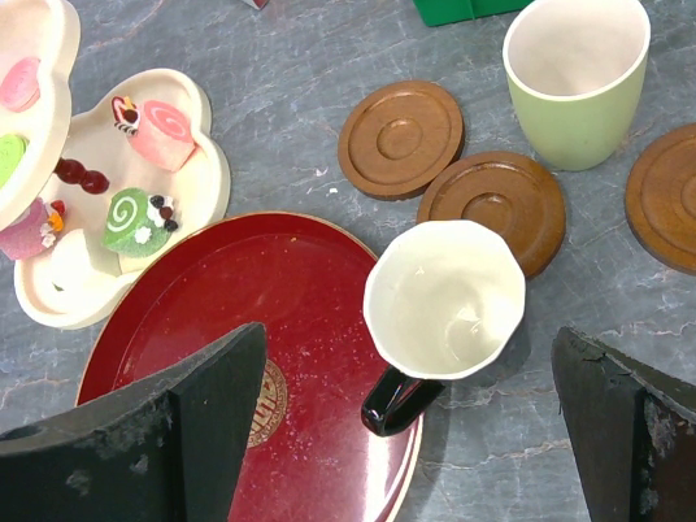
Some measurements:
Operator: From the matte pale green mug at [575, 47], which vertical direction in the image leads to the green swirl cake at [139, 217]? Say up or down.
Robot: down
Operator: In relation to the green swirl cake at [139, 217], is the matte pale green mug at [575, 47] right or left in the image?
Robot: right
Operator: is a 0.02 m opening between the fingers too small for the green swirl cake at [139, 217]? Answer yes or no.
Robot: yes
